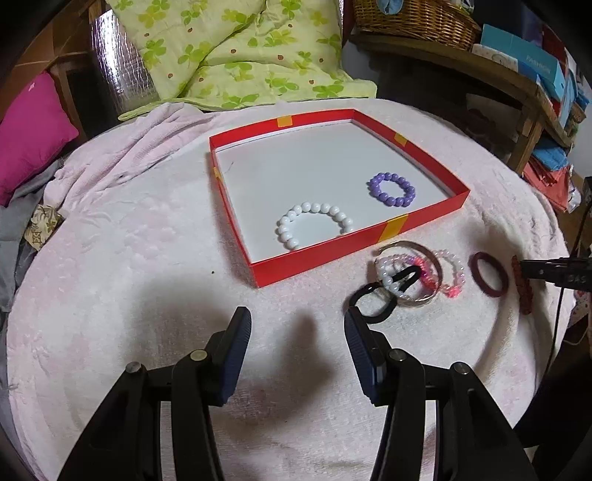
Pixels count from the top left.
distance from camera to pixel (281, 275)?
~6.9 inches.
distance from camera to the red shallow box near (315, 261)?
~7.0 inches.
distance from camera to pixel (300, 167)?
~10.6 inches.
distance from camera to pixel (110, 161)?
~12.9 inches.
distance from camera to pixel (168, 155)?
~15.2 inches.
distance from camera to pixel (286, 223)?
~8.3 inches.
